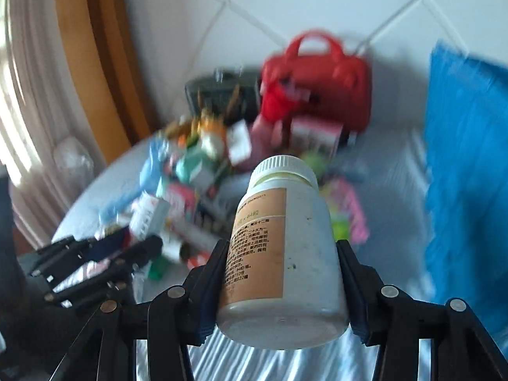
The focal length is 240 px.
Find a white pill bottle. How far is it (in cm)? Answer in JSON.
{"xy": [282, 295], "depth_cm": 7.1}
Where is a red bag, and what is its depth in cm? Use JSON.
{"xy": [336, 78], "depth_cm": 54.6}
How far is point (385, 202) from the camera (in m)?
0.464
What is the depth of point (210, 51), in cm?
72.0
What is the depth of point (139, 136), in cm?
89.6
